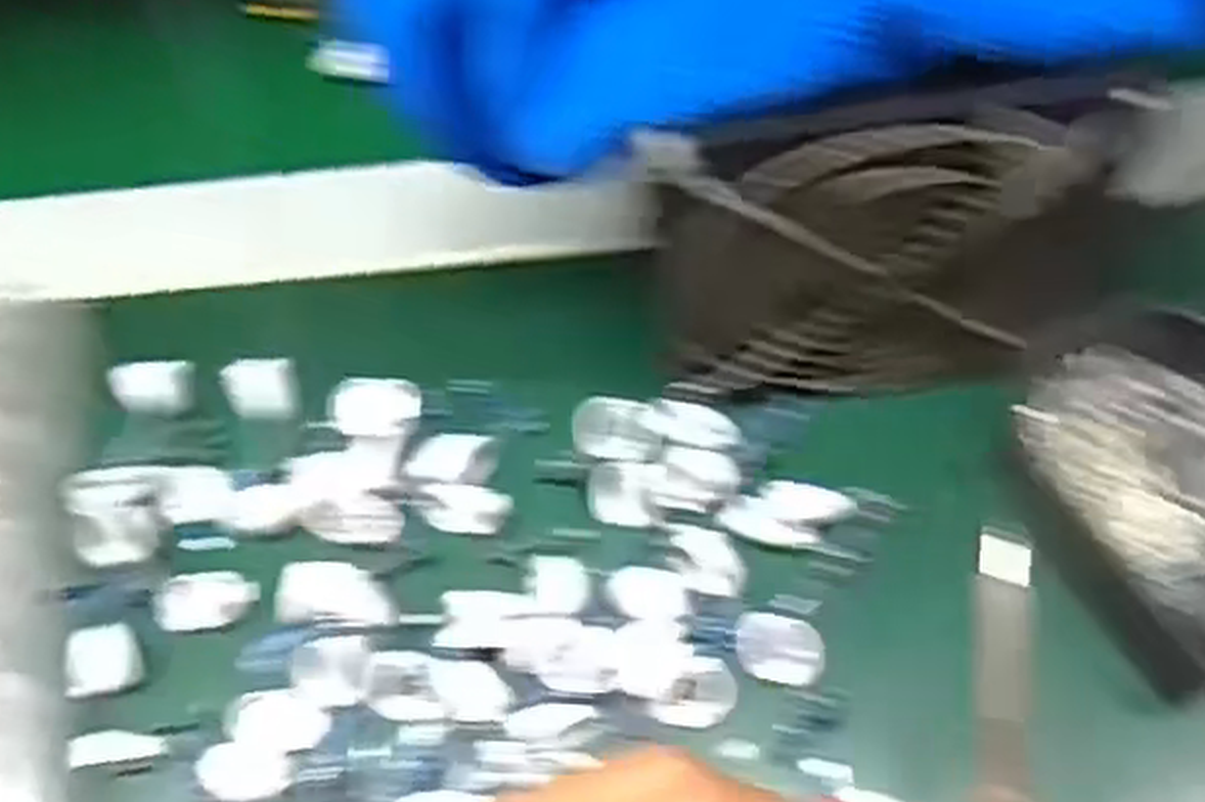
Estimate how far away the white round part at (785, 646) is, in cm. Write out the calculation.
Opposite edges: (734, 650), (825, 650)
Real size ≈ 2.5 cm
Size in pixels = 825 − 734 = 91 px
Focal length ≈ 1250 px
Depth = focal length × real size ÷ size in pixels = 1250 × 2.5 ÷ 91 = 34.3 cm
